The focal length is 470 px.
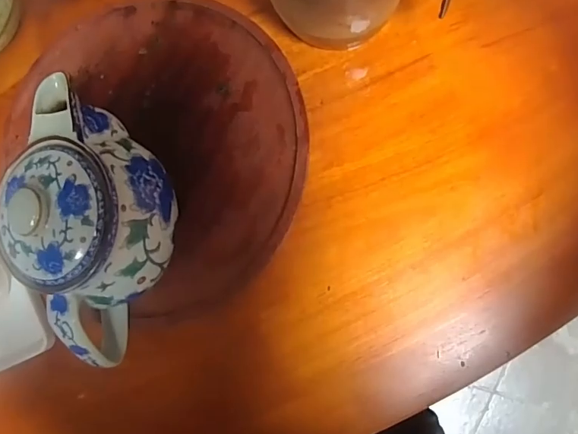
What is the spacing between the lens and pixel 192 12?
0.321 meters

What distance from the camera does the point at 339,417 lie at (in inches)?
11.98

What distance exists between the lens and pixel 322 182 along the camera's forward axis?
31.8 cm

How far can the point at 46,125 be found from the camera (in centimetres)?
23.2

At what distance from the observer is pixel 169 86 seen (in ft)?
1.063

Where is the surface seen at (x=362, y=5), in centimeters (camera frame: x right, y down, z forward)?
(4.6, -13.4, 27.2)

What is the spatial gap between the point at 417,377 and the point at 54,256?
240 millimetres

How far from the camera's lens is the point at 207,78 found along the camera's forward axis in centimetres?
32.1

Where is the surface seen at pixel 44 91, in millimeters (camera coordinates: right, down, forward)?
(-143, -71, 239)

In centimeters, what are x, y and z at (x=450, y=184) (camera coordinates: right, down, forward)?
(11.1, -2.2, 30.9)

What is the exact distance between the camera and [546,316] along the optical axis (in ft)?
0.959

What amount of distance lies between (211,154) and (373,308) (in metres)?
0.151

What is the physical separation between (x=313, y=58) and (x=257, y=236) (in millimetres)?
135

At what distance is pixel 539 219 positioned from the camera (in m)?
0.298

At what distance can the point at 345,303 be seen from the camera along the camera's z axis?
1.019ft
